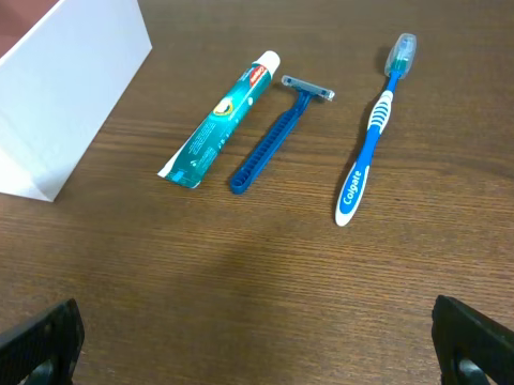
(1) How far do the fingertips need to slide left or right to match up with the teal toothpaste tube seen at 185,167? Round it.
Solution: That's 2 inches left.
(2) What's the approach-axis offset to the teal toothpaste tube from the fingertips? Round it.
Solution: 6 inches in the pointing direction.
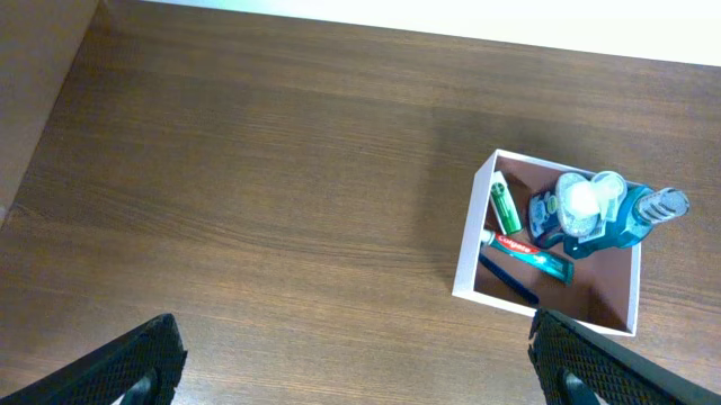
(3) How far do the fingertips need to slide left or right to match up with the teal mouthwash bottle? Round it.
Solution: That's 12 inches right.
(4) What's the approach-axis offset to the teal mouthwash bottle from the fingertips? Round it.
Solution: 11 inches in the pointing direction.
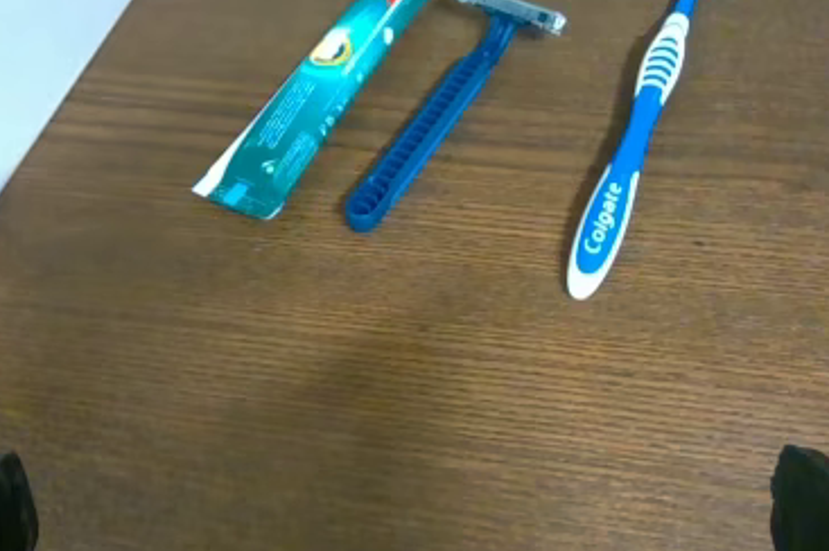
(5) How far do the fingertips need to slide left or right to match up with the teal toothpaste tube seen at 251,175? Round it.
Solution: That's 2 inches left.
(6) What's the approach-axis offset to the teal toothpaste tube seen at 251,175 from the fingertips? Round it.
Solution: 6 inches in the pointing direction.
